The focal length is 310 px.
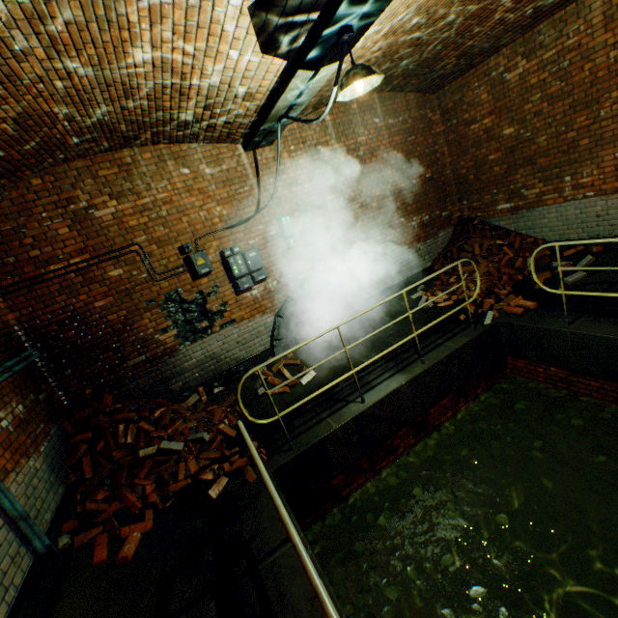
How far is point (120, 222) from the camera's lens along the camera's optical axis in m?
4.98

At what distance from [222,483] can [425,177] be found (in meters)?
7.55

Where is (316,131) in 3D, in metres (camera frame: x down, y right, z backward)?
(-3.55, 0.15, -6.19)

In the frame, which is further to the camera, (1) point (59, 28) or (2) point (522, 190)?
(2) point (522, 190)

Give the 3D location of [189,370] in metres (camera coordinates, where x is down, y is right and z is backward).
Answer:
(1.13, -2.19, -5.68)

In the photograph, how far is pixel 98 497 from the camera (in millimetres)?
3953

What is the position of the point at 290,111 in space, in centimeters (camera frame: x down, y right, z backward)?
(-285, -27, -445)

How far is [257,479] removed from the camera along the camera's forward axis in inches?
156

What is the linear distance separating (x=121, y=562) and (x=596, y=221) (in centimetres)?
869

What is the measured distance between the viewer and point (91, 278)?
4.90 meters

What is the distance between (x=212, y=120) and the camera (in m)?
4.54

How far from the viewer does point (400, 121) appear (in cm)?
699

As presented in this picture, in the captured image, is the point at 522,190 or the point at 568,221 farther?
the point at 522,190

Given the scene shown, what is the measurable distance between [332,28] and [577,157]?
531 centimetres

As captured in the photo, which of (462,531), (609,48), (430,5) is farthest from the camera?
(462,531)

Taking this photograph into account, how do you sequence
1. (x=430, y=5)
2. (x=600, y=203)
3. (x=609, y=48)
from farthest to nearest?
(x=600, y=203) → (x=609, y=48) → (x=430, y=5)

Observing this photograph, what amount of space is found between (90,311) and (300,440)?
3888 mm

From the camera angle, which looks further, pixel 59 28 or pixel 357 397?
pixel 357 397

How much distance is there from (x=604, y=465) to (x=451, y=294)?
151 inches

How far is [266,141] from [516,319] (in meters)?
5.38

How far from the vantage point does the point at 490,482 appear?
20.1 feet

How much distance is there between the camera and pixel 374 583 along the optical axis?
3.51m

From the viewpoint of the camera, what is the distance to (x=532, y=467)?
254 inches
